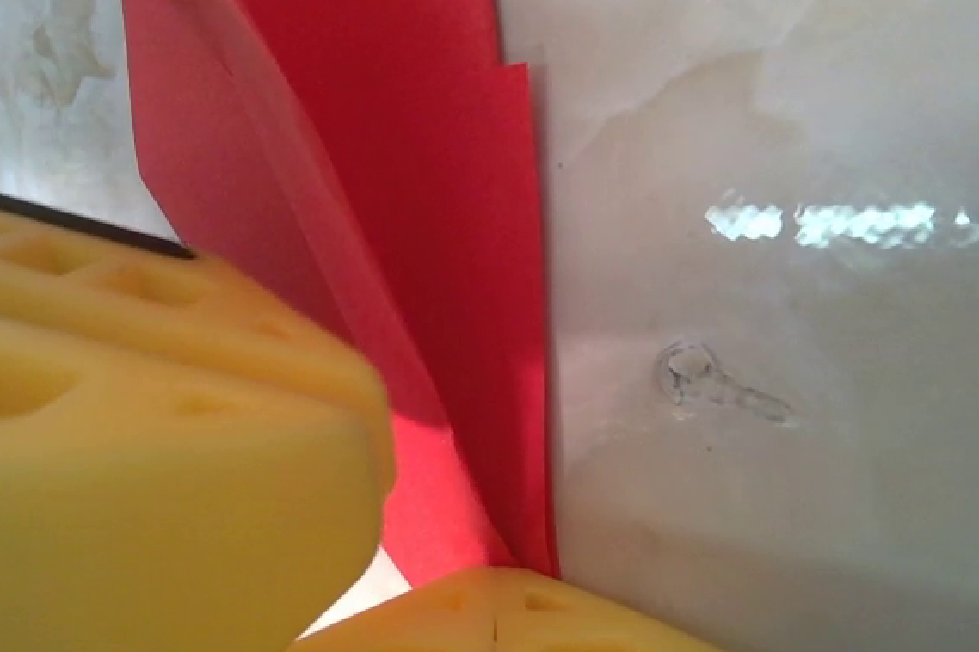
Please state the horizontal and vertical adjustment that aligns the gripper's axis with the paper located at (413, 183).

The gripper should go 1.2 cm left and 5.3 cm up.

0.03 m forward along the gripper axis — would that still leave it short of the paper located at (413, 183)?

nope

